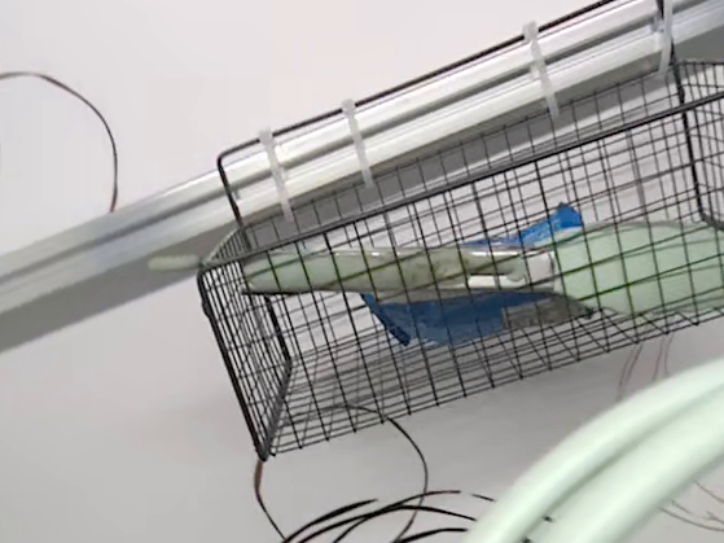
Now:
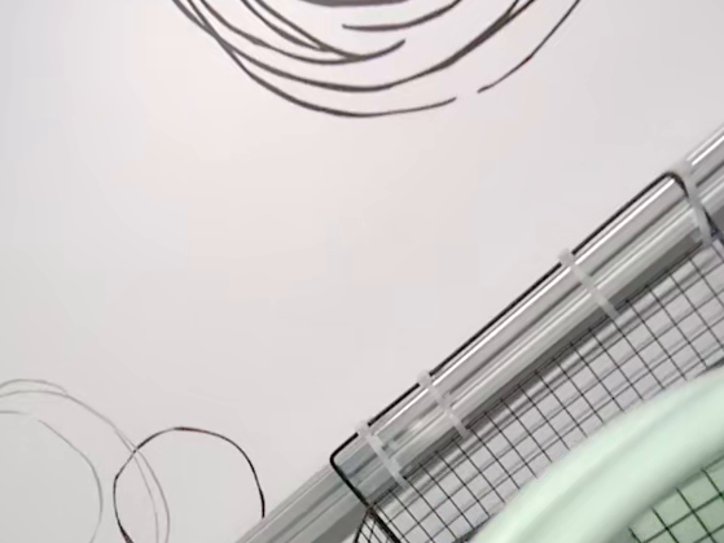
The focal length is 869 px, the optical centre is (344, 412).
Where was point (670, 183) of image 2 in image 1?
out of view
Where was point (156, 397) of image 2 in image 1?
[26, 35]
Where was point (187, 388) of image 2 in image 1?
[71, 32]
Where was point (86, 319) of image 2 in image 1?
out of view
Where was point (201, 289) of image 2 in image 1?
out of view
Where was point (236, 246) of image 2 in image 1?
out of view
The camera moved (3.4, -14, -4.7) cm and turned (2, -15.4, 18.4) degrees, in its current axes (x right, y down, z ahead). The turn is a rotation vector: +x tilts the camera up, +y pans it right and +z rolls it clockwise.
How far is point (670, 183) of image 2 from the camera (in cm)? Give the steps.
In image 1: out of view, so can't triangulate
Estimated depth ≈ 47.5 cm
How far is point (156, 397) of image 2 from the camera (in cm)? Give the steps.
In image 1: (26, 35)
Lens distortion: small, but non-square pixels can throw off triangulation
Estimated depth ≈ 61.8 cm
